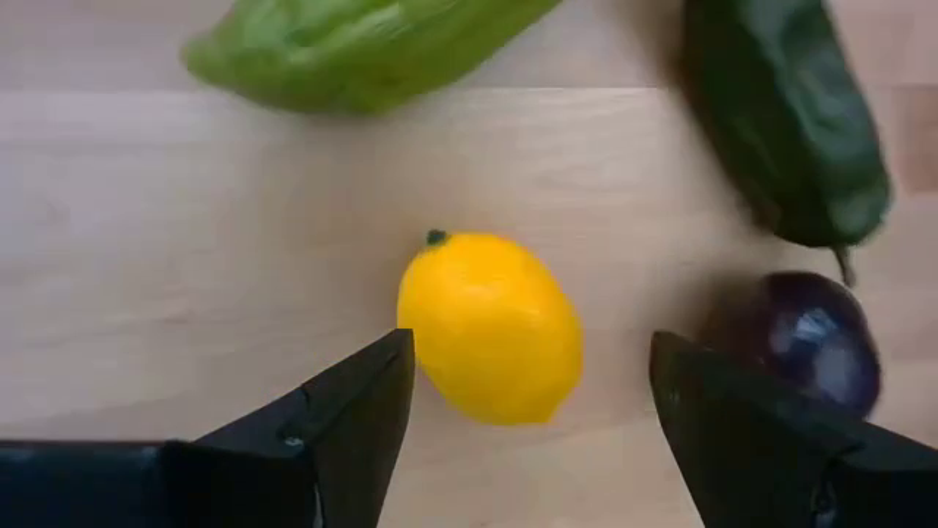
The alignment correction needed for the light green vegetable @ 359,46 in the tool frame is 3 centimeters to the left and 7 centimeters up.
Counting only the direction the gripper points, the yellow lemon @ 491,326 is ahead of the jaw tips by 2 centimeters.
